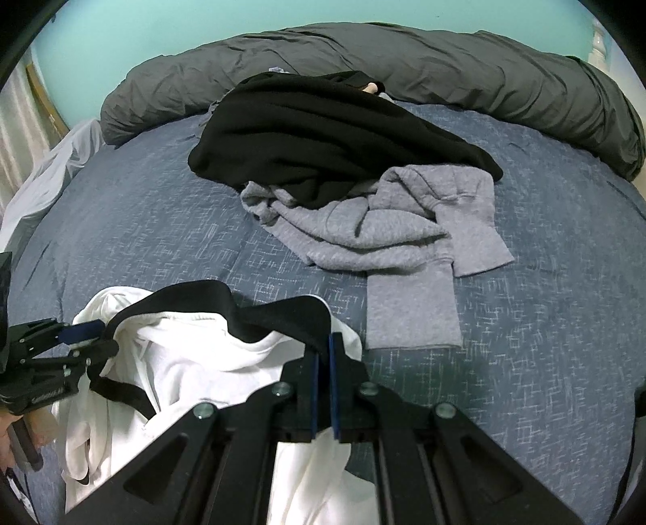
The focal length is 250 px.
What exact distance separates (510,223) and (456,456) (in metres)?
0.289

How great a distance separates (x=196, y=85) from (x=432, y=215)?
25.08 inches

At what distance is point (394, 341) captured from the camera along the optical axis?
18.2 centimetres

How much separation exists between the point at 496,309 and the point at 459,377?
0.244 ft

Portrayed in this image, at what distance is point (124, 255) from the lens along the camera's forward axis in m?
0.269

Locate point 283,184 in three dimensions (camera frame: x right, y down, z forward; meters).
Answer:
(-0.039, -0.090, 0.231)

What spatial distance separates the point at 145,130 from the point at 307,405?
894mm

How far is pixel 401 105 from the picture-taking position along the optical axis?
1.315ft

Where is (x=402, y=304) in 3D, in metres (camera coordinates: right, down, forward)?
(0.066, 0.023, 0.196)

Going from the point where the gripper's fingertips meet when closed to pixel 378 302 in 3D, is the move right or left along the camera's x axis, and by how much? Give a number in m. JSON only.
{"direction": "right", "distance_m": 0.045}

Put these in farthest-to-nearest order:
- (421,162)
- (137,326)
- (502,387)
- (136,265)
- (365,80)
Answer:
(365,80), (136,265), (421,162), (137,326), (502,387)

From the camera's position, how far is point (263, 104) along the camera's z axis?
0.688 ft

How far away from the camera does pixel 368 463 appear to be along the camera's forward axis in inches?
5.46

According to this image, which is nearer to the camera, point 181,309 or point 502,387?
point 502,387

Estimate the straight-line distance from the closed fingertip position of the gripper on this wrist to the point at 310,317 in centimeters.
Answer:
1.7

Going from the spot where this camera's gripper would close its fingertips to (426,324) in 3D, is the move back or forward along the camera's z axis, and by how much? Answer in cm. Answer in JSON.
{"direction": "forward", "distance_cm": 5.5}

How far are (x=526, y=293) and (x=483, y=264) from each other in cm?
5.9

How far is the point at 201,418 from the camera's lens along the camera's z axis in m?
0.060

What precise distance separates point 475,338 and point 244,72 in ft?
2.153

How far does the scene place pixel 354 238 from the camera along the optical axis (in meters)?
0.200

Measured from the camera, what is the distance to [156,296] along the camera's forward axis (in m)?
0.189

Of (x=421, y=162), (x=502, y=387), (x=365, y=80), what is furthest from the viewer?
(x=365, y=80)

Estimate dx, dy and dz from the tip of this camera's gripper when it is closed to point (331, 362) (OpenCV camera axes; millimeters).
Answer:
(2, -2, -33)

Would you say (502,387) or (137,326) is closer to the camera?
(502,387)

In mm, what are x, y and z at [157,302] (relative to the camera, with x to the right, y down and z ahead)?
(-151, 24, 190)

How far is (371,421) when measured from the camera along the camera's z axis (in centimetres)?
6.7

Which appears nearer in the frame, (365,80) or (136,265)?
(136,265)
